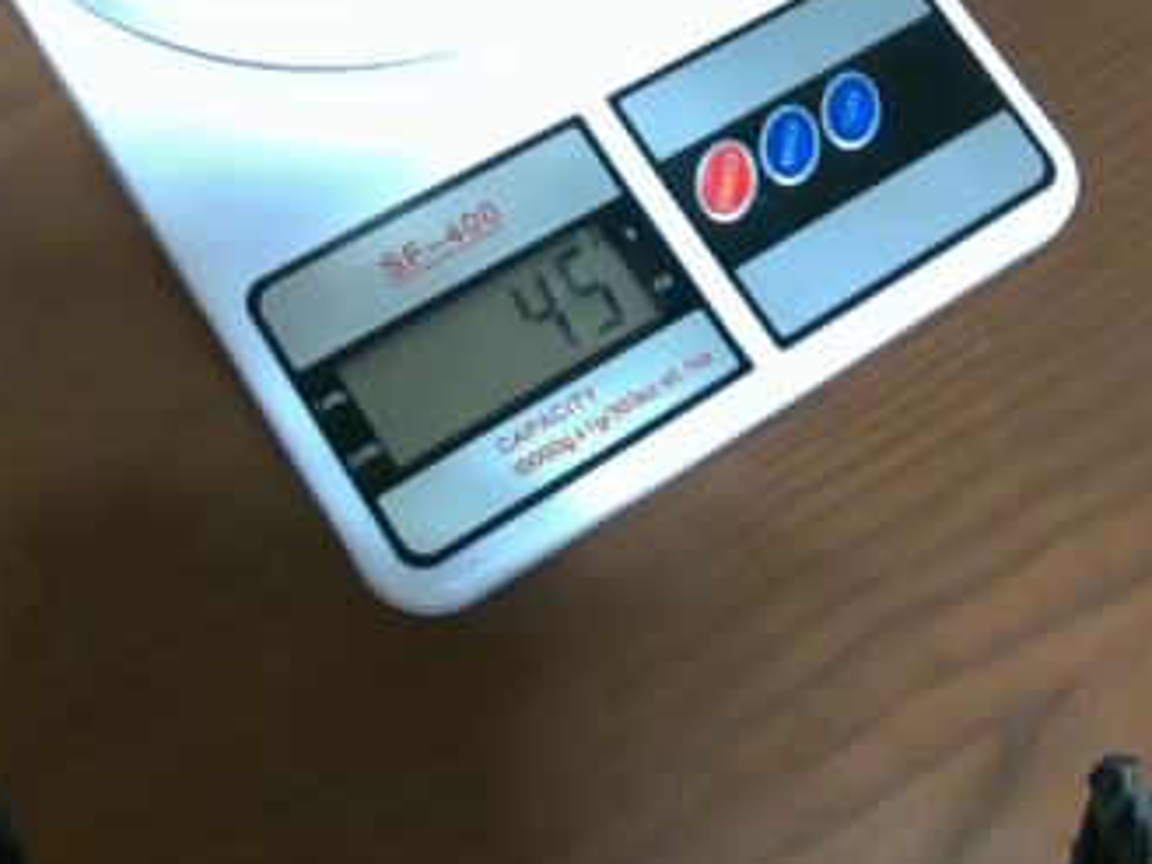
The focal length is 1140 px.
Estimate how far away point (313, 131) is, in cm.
19.5
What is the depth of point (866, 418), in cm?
20.7
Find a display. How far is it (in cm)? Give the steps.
Location: (561, 306)
Edges: (367, 417), (627, 265)
Size in pixels = √((627 − 367)² + (417 − 265)²) = 301 px
True size ≈ 5.1 cm
Distance = focal length × true size / size in pixels = 1140 × 5.1 / 301 = 19.3 cm
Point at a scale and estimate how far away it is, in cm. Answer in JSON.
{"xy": [568, 173], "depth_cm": 19.7}
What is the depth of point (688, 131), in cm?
20.2
